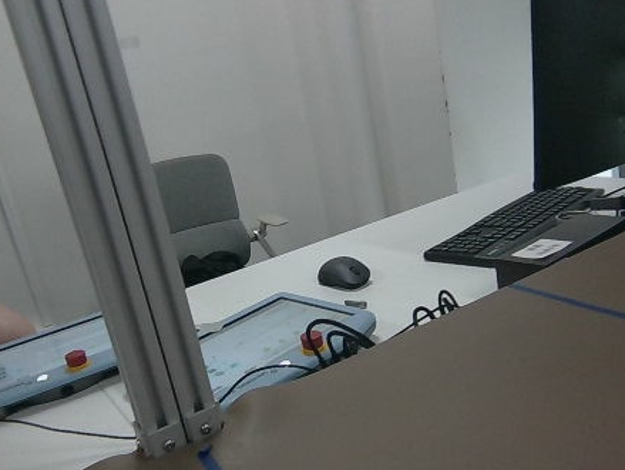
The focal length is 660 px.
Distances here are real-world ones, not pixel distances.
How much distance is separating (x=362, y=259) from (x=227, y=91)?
1.545m

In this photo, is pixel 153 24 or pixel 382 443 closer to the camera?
pixel 382 443

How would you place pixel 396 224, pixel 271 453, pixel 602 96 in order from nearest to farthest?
pixel 271 453 < pixel 602 96 < pixel 396 224

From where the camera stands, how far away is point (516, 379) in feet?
1.778

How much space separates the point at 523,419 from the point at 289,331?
45.7 centimetres

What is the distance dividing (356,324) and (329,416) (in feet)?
1.123

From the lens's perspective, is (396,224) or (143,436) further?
(396,224)

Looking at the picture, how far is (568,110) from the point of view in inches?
37.37

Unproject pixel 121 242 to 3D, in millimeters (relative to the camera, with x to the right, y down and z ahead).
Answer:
(-140, 6, 484)

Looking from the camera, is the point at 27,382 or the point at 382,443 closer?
the point at 382,443

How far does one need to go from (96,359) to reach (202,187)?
1420 millimetres

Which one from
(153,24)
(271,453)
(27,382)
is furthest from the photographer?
(153,24)

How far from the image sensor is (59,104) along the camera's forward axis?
456 millimetres

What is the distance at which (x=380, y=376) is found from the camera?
0.586 meters

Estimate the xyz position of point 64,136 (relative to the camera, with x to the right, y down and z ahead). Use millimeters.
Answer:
(-171, -68, 460)

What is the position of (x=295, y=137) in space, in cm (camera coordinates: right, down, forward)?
(-7.1, -39.9, 275.0)

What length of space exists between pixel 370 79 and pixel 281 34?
43.6cm

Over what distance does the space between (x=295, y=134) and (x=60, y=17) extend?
7.615 ft

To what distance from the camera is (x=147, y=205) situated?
1.609 ft

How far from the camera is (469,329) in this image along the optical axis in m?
0.644

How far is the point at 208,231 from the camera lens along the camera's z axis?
2.289m

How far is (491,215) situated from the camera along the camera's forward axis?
4.245 ft

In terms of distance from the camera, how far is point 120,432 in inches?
29.98
